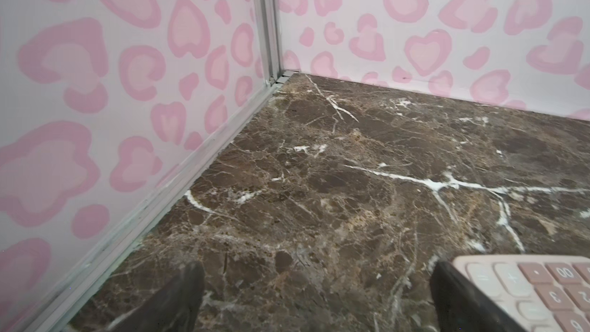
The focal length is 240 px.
[INFO] forward reach from the gripper tips to the pink calculator seen at (564,297): 4 cm
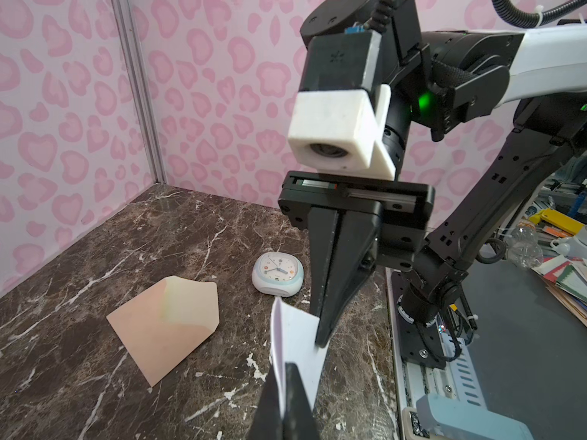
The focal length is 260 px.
[INFO] forward reach from the gripper tips to the small white clock seen at (277,277): 36 cm
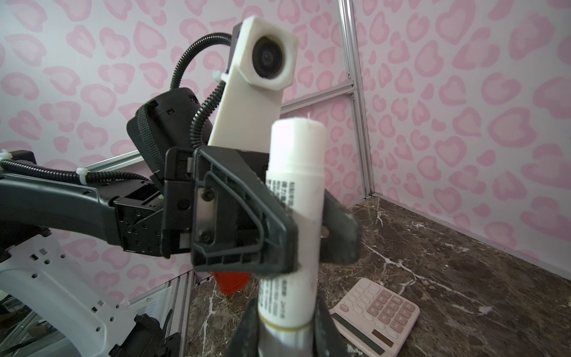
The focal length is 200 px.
[INFO] forward reach from the gripper tips to the pink calculator seen at (373,315): 16 cm
